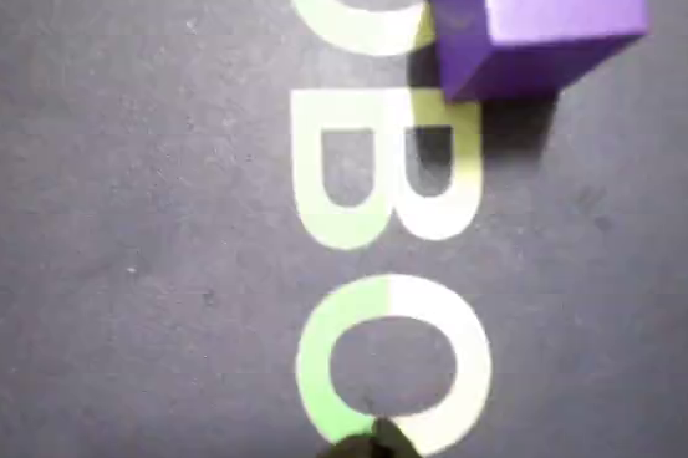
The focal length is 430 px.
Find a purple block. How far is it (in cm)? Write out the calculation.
Location: (536, 19)
Opposite edges: (434, 28), (647, 19)
Span in pixels = √((647 − 434)² + (28 − 19)²) = 213 px
True span ≈ 3.1 cm
Depth = focal length × true span ÷ span in pixels = 430 × 3.1 ÷ 213 = 6.3 cm
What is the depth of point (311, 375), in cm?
8.2
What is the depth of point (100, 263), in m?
0.080
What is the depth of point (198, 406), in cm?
8.2
